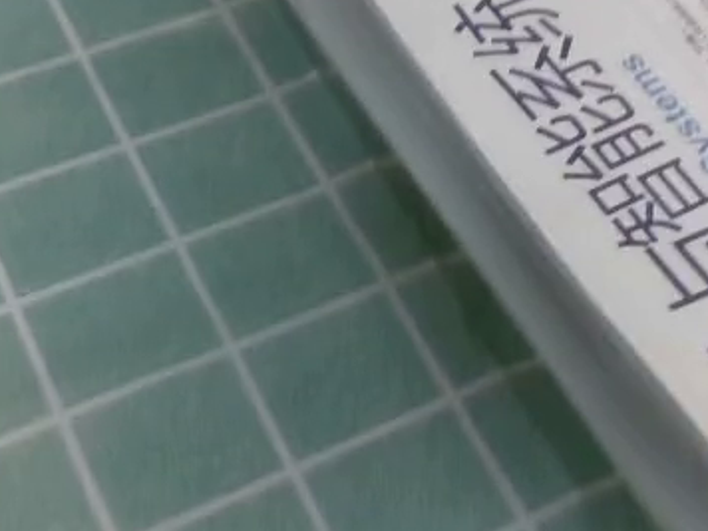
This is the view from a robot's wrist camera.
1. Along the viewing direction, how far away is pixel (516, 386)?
Roughly 34.5 centimetres from the viewpoint.
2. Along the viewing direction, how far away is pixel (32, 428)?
Roughly 33.9 centimetres from the viewpoint.
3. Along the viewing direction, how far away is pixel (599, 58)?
Roughly 29.2 centimetres from the viewpoint.
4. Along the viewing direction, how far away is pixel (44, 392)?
Roughly 34.5 centimetres from the viewpoint.
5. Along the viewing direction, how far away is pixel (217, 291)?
Roughly 36.2 centimetres from the viewpoint.
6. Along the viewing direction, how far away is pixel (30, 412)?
Roughly 34.2 centimetres from the viewpoint.
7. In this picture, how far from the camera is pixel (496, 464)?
About 33.2 centimetres.
